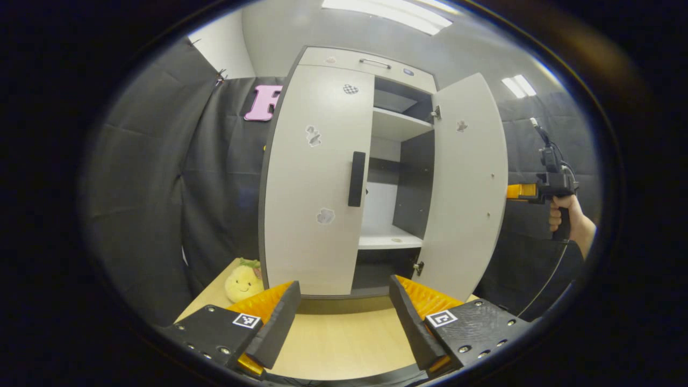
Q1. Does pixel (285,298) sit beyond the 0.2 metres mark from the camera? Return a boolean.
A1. false

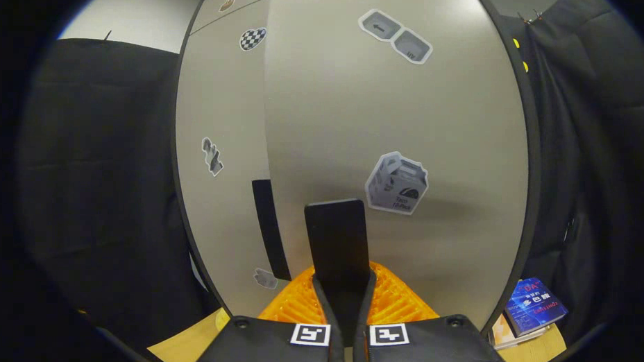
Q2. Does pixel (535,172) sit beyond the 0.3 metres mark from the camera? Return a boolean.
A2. false

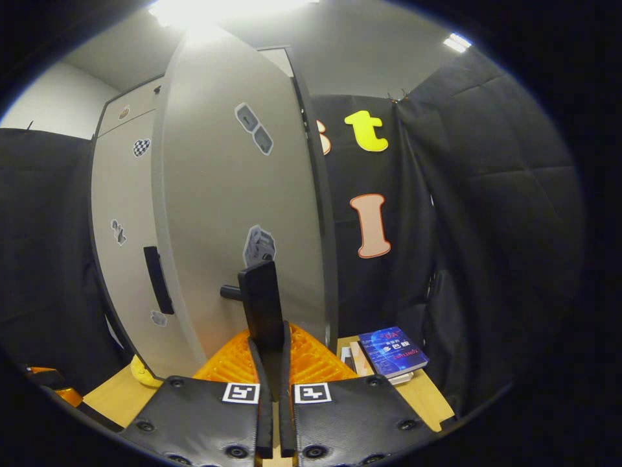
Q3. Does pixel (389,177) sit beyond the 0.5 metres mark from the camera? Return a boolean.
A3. true

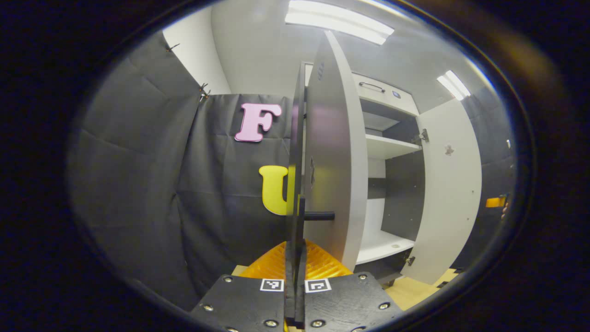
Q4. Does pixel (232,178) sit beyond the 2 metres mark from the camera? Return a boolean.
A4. false

